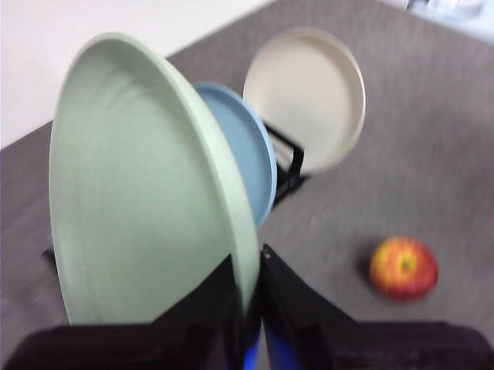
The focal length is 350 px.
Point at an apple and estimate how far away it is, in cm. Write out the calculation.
Location: (404, 265)
Endpoints: (404, 237), (404, 299)
Size in the image = 299 - 237 = 62 px
True size ≈ 6.9 cm
Distance = focal length · true size / size in the image = 350 · 6.9 / 62 = 39.0 cm
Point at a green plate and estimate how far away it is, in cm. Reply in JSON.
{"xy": [150, 208], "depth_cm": 18.0}
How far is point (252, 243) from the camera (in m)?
0.105
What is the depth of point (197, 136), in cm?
10.3
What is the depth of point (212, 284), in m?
0.098
